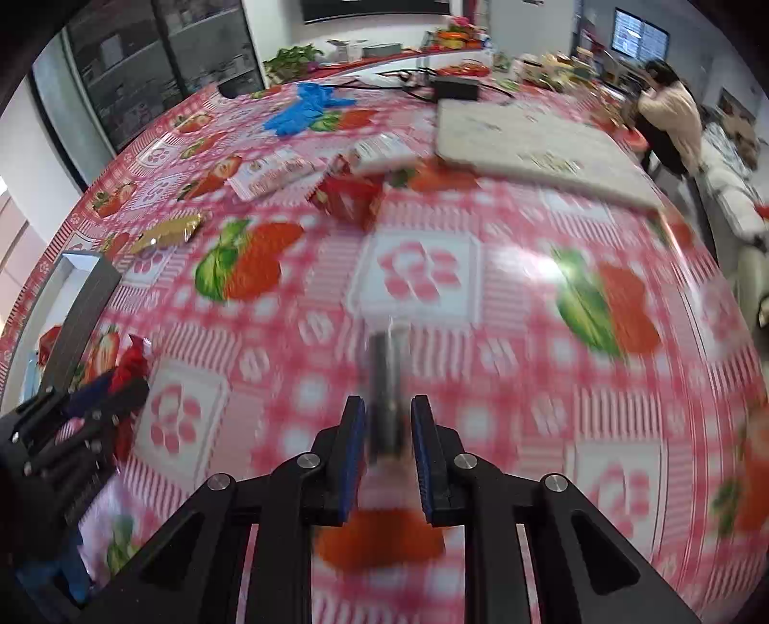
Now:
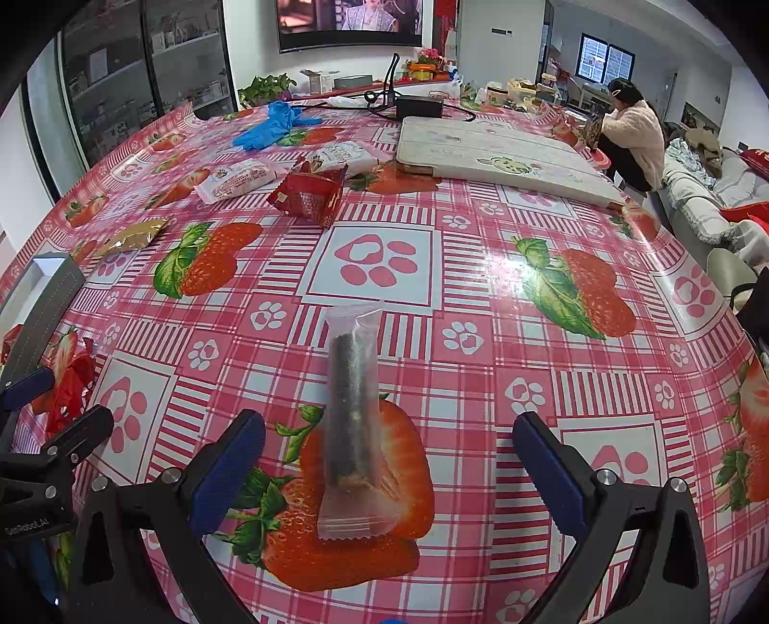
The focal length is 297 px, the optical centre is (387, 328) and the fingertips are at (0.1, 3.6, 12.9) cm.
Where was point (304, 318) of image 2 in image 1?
[351, 332]
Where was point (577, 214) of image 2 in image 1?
[615, 220]
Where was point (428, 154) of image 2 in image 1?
[468, 146]
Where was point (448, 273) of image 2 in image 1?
[487, 287]
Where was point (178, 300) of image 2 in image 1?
[223, 305]
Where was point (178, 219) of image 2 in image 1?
[213, 214]
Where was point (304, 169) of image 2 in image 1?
[344, 171]
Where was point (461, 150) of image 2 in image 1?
[501, 143]
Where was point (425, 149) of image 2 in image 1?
[464, 140]
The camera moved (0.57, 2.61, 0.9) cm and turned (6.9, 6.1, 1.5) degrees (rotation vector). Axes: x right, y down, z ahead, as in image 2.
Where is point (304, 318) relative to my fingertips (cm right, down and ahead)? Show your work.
Match in image 1: (351, 332)
Lens distortion: small
Without the rotation = (351, 332) rotated by (-6.9, -6.1, -1.5) degrees = (318, 370)
Disparity in y = 370 - 318 = 52 px
Pixels from centre = 370 - 328 = 42 px
Depth = (focal length × move down - pixels from centre × move ahead) / disparity = (297 × 2.61 - 42 × 0.9) / 52 = (775.17 - 37.8) / 52 = 737.37 / 52 = 14.2 cm
Right of the camera = (x - centre x) × depth / focal length = (304 - 387) × 14.2 / 297 = -4.0 cm
Down from the camera = (y - centre y) × depth / focal length = (318 - 328) × 14.2 / 297 = -0.5 cm
From the fingertips = (right, down, depth) - fingertips = (-4.0, -0.5, 14.2) - (0.1, 3.6, 12.9) = (-4.1, -4.1, 1.3) cm
Between the fingers? no
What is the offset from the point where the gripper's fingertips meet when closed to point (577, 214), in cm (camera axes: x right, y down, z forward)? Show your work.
Match in image 1: (615, 220)
Lens distortion: too large to triangulate
Depth by eye ≈ 21.3 cm
Right of the camera ≈ 17.1 cm
Down from the camera ≈ -10.2 cm
From the fingertips = (right, down, depth) - fingertips = (17.1, -10.2, 21.3) - (0.1, 3.6, 12.9) = (17.0, -13.8, 8.4) cm
Between the fingers? no
